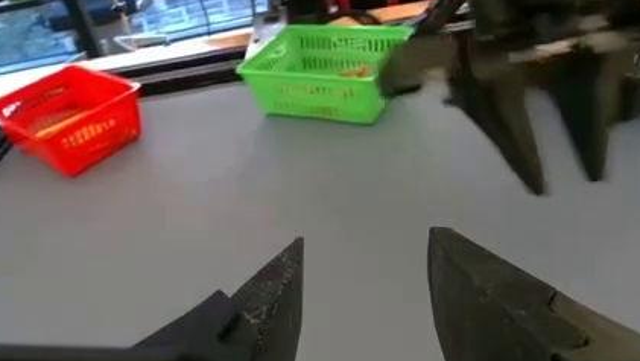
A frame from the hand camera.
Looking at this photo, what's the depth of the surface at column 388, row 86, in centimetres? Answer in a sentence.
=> The z-distance from the camera to the surface at column 388, row 86 is 28.7 centimetres.
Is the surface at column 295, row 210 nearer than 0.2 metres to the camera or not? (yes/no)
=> No.
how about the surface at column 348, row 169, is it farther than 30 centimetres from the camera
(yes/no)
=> Yes.
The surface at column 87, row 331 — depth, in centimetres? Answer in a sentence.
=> The distance between the lens and the surface at column 87, row 331 is 32.3 centimetres.
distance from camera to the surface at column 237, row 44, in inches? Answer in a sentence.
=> The distance between the lens and the surface at column 237, row 44 is 26.6 inches.
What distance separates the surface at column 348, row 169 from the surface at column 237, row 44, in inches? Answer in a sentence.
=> From the surface at column 348, row 169 to the surface at column 237, row 44 it is 13.3 inches.
